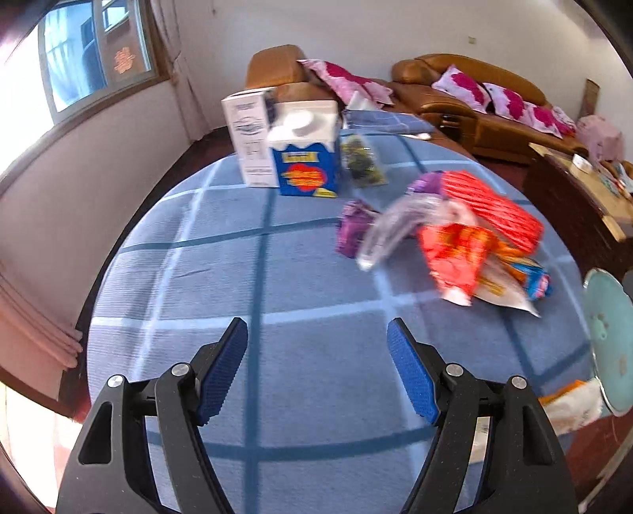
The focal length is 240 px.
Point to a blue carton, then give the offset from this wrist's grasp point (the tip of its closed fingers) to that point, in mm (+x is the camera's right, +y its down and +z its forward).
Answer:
(306, 157), offset (-11, -147, 122)

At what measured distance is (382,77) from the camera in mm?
1849

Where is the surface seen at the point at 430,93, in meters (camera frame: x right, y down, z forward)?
(0.851, -1.252, 1.374)

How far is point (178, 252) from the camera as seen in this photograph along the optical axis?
245 mm

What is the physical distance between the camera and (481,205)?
17.8cm

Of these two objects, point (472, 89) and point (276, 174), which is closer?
point (276, 174)

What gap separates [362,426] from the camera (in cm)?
12.8

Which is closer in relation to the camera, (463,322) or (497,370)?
(497,370)

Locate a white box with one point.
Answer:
[249,138]

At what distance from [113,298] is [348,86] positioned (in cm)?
132.2

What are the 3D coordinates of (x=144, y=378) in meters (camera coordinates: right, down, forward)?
(-0.142, 0.098, 0.147)

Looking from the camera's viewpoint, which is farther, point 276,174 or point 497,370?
point 276,174

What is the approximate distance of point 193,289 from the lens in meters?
0.211

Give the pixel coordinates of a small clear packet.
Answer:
(362, 162)

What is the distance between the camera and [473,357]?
0.145m

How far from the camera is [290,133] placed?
9.25 inches

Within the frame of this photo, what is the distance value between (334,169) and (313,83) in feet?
3.806

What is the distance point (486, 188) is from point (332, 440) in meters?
0.244

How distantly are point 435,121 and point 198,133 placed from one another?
6.860 ft

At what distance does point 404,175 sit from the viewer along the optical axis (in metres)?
0.303
